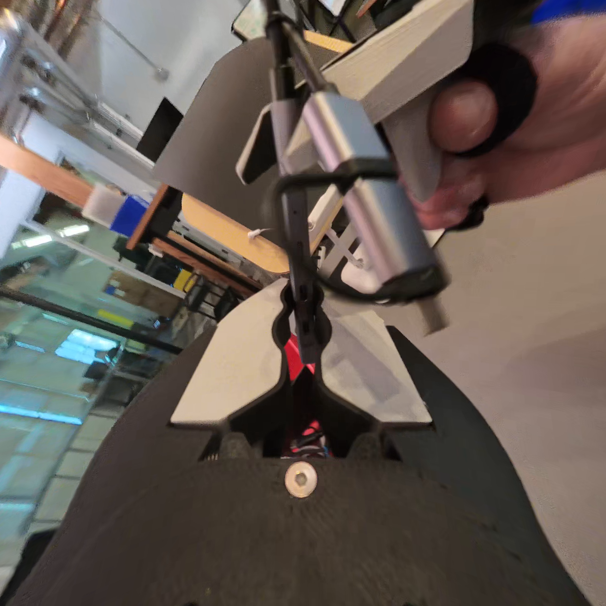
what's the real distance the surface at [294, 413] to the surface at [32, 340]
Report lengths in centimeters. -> About 607.4 centimeters apart.
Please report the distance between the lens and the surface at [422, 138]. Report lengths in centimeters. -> The surface at [422, 138] sits about 9.6 centimeters away.
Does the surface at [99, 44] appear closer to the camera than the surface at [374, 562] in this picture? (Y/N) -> N
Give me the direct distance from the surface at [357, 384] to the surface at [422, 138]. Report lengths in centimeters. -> Best guess: 9.3 centimeters.
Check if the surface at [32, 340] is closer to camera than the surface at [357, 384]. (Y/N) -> N
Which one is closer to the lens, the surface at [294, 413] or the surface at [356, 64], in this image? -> Looks like the surface at [356, 64].
